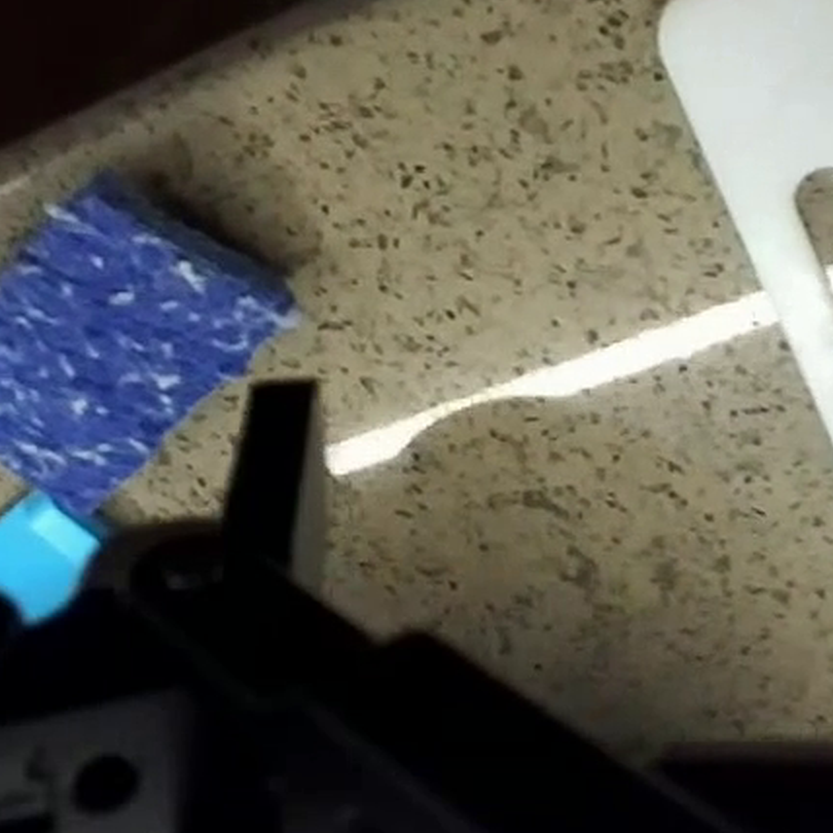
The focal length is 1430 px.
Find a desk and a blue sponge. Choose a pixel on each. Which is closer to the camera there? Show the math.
Desk: at (540, 563), depth ≈ 44.8 cm
Blue sponge: at (100, 345), depth ≈ 39.6 cm
Depths: 39.6 < 44.8
Closer to the camera: blue sponge
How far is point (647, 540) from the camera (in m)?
0.440
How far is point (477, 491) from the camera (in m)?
0.437
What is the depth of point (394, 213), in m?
0.392
